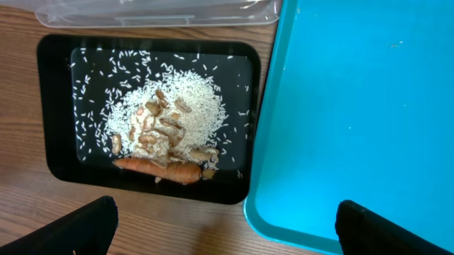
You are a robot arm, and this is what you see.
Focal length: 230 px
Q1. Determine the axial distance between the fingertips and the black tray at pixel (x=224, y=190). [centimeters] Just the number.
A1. 16.9

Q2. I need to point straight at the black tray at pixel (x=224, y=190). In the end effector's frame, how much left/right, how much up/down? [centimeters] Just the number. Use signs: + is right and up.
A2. -0.4, -13.7

